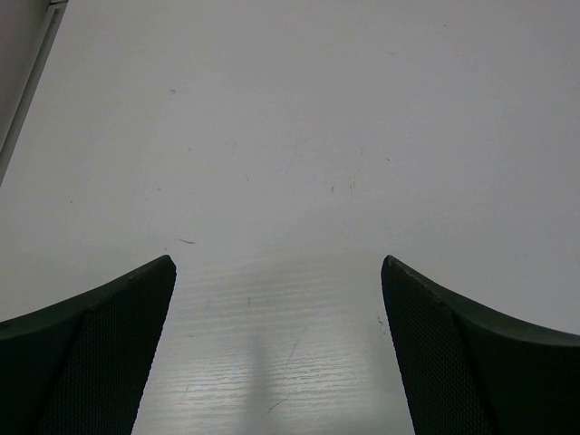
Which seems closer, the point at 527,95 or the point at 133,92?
the point at 527,95

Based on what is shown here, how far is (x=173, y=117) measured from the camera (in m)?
0.323

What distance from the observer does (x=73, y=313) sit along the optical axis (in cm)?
8.5

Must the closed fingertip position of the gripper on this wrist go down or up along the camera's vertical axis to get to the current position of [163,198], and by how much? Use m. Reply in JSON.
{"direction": "up", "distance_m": 0.035}

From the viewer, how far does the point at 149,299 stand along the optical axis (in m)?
0.122

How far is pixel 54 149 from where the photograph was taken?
32.5 cm

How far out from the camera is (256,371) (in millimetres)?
209

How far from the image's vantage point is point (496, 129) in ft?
0.884

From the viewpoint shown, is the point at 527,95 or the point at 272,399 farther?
the point at 527,95

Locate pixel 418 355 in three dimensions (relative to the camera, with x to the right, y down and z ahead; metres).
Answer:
(0.037, 0.039, 0.103)

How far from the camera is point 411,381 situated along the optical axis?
109mm

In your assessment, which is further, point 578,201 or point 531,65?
point 531,65

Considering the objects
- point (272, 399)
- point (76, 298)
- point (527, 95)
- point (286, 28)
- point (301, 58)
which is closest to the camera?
point (76, 298)

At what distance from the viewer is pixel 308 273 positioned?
0.235 m

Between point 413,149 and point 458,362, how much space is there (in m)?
0.218

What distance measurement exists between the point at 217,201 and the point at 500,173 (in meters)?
0.207

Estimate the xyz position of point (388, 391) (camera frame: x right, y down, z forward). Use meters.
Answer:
(0.054, 0.095, 0.195)

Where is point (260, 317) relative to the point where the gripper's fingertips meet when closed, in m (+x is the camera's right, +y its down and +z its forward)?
(-0.013, 0.044, 0.075)

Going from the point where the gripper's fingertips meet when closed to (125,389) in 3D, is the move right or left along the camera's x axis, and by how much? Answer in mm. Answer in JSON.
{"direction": "left", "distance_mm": 43}

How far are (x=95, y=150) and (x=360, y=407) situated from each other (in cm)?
29.6

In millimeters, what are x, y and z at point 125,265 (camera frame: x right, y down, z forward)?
(-118, 32, 255)

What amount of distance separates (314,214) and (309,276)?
47 millimetres

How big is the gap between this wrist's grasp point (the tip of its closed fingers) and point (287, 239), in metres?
0.099

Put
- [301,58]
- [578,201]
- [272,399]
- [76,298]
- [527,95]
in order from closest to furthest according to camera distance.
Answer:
1. [76,298]
2. [272,399]
3. [578,201]
4. [527,95]
5. [301,58]

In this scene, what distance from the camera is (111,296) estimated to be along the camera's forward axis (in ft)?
0.319

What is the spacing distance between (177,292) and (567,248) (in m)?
0.252

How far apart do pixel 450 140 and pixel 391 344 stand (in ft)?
0.526
